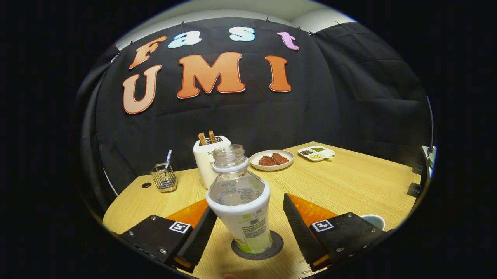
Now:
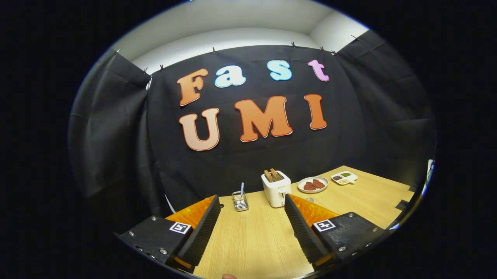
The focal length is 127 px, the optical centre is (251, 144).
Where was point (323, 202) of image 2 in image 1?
[288, 182]
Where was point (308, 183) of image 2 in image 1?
[265, 157]
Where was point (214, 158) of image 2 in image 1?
[148, 122]
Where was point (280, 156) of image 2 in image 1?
[228, 120]
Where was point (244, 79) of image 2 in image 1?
[199, 39]
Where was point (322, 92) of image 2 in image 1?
[288, 58]
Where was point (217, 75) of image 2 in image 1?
[174, 39]
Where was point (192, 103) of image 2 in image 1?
[139, 65]
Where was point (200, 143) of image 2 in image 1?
[135, 105]
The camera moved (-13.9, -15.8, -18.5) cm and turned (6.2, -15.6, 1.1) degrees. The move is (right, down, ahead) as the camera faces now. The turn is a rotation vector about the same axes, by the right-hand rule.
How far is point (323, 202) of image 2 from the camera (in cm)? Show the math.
Same point in image 1: (288, 182)
Lens distortion: too large to triangulate
Depth: about 48.9 cm
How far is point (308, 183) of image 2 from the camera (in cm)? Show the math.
Same point in image 1: (265, 157)
Lens distortion: too large to triangulate
Depth: about 71.3 cm
